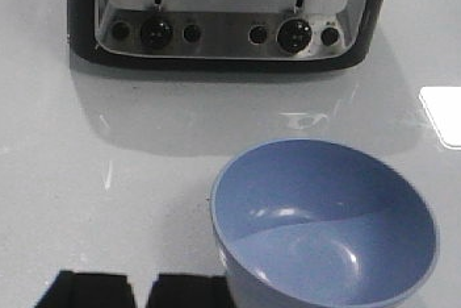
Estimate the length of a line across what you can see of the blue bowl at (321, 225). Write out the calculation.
True size ≈ 13.2 cm
Edge pixels: (212, 214), (437, 234)
Size in the image = √((437 − 212)² + (234 − 214)²) = 226 px
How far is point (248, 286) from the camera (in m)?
0.38
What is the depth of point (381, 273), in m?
0.40
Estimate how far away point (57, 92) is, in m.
0.55
